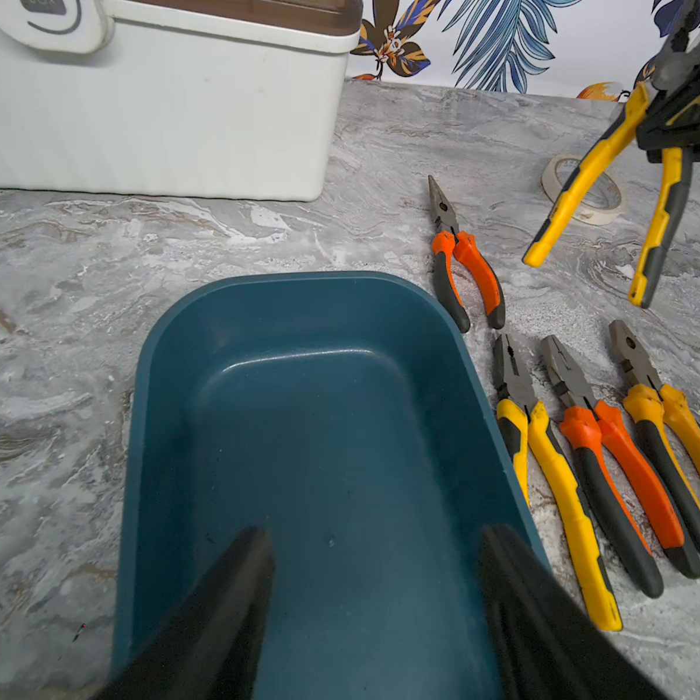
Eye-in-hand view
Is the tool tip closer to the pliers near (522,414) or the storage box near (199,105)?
The pliers.
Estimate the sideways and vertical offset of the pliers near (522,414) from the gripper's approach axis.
Right by 3.8 inches and down by 3.0 inches.
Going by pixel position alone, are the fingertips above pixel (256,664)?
Yes.
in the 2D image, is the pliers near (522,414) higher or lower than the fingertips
Higher.
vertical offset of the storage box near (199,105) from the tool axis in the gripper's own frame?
Up by 3.7 inches.
